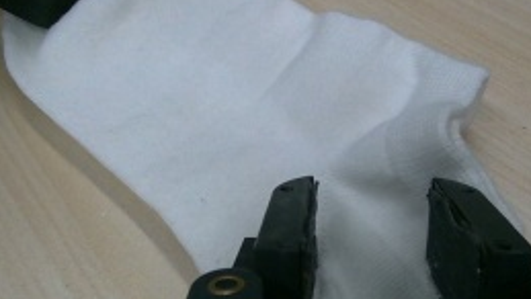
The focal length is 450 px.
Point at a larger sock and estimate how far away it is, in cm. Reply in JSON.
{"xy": [226, 93], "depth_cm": 12.8}
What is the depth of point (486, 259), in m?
0.069
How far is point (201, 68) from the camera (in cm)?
13.4
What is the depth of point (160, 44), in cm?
13.9
